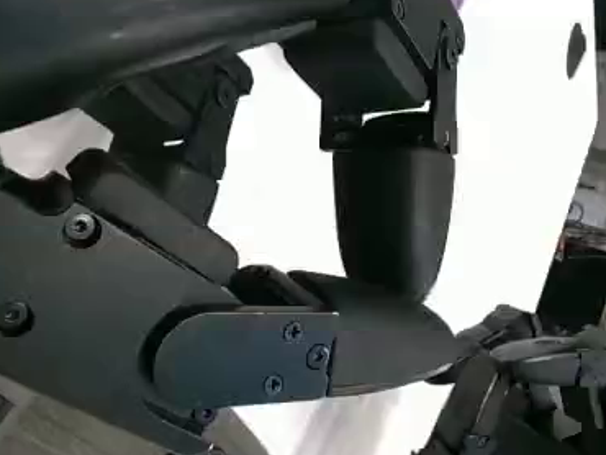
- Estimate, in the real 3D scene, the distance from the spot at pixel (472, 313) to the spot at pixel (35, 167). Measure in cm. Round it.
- About 40 centimetres apart.
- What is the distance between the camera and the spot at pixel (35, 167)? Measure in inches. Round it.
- Roughly 7 inches from the viewpoint.
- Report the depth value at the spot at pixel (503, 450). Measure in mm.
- 238 millimetres.
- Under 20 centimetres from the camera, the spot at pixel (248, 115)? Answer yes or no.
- No
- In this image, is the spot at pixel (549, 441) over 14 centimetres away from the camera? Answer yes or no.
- Yes
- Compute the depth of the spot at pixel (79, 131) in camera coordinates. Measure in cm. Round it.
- Around 19 centimetres.
